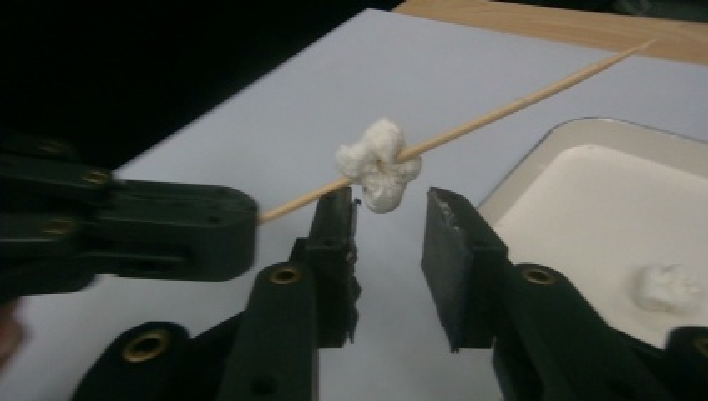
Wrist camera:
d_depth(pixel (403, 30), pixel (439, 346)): 9 inches
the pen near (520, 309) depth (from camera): not visible
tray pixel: (585, 192)
